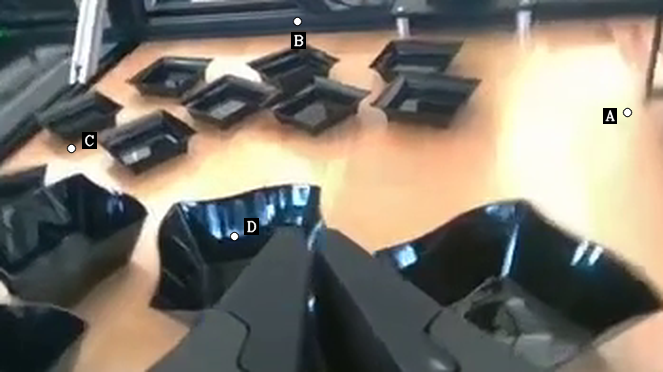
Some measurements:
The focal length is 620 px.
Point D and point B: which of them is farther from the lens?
point B

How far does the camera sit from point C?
0.474m

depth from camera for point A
0.442m

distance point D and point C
0.209m

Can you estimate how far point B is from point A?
0.319m

